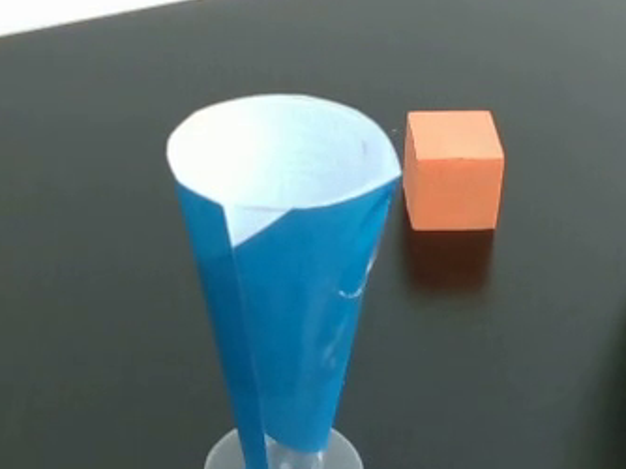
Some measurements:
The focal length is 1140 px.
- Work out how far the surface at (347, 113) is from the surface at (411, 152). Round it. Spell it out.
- seventeen centimetres
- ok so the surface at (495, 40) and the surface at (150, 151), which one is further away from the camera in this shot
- the surface at (495, 40)
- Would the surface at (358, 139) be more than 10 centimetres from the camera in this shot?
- yep
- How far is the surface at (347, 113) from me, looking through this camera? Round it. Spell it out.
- thirty-two centimetres
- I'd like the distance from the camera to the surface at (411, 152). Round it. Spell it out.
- forty-nine centimetres
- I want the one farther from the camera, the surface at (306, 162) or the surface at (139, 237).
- the surface at (139, 237)
